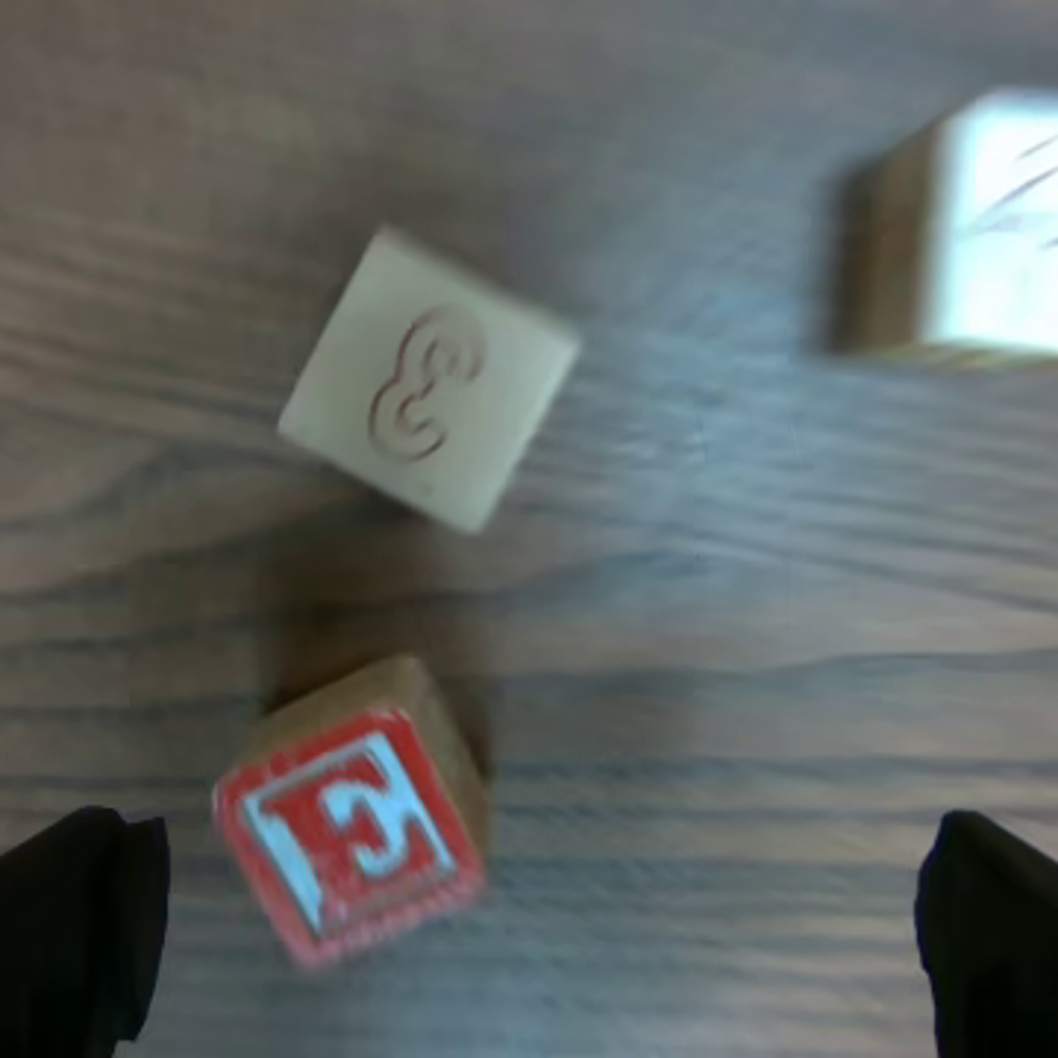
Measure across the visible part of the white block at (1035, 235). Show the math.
Real span ~ 3.4 cm
Endpoints: (1027, 356), (1046, 93)
Span in the image = sqrt((1046 - 1027)**2 + (356 - 93)**2) = 264 px
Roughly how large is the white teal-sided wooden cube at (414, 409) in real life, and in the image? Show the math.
Real span ~ 3.1 cm
Endpoints: (373, 487), (484, 279)
Span in the image = sqrt((484 - 373)**2 + (487 - 279)**2) = 236 px
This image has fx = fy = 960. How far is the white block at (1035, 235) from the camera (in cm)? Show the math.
Depth = focal length * real span / span in the image = 960 * 3.4 / 264 = 12.4 cm
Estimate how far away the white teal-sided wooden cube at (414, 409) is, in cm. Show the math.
Depth = focal length * real span / span in the image = 960 * 3.1 / 236 = 12.6 cm
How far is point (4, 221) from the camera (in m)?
0.153
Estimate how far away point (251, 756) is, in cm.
13.5
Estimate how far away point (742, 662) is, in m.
0.160
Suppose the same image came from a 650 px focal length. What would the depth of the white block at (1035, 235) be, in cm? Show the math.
Depth = focal length * real span / span in the image = 650 * 3.4 / 264 = 8.4 cm
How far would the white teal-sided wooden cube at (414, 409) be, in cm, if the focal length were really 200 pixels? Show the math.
Depth = focal length * real span / span in the image = 200 * 3.1 / 236 = 2.6 cm
